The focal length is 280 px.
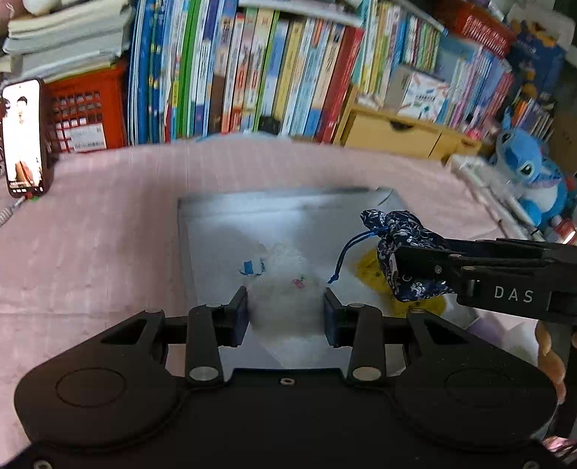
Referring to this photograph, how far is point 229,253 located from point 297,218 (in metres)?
0.097

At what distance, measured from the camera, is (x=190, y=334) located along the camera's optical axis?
3.11 inches

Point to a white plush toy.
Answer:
[284,289]

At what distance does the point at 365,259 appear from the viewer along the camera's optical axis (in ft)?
0.992

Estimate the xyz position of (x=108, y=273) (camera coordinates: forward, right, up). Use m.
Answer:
(0.232, -0.178, -0.040)

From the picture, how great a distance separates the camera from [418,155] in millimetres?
554

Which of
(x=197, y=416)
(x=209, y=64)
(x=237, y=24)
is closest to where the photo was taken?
(x=197, y=416)

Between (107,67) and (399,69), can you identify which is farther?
(399,69)

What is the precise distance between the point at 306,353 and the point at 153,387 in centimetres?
19.4

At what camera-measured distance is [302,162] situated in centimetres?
43.4

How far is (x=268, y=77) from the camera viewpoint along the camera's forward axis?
40.9 cm

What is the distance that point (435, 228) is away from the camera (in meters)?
0.402

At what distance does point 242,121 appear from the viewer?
455mm

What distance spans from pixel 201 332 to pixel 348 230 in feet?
0.929

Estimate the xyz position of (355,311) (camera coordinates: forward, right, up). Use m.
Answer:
(0.105, 0.026, -0.031)

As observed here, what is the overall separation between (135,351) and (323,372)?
0.166ft

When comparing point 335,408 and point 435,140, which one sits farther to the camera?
point 435,140

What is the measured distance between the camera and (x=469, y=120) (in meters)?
0.542
